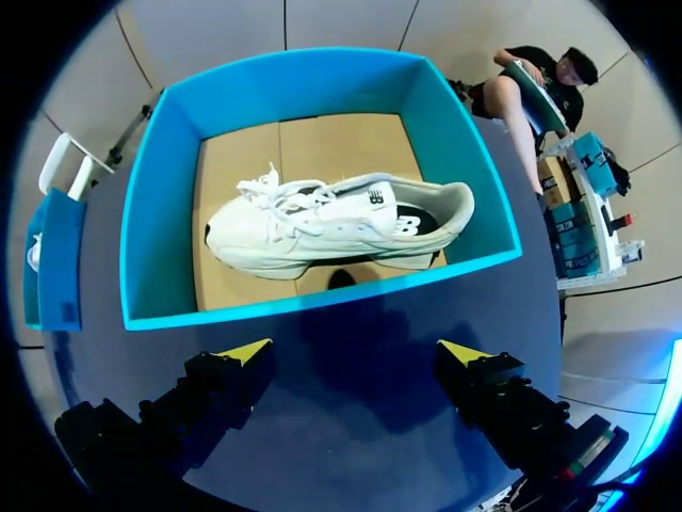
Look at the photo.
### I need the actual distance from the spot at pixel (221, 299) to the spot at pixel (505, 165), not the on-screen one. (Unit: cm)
57.8 centimeters

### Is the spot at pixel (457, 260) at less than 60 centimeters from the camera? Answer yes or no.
Yes

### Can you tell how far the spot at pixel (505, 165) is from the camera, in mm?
377 millimeters

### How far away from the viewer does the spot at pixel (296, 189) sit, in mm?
207 millimeters

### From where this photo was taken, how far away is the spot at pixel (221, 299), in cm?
25.1 centimeters

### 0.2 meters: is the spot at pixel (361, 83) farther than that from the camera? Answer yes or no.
Yes

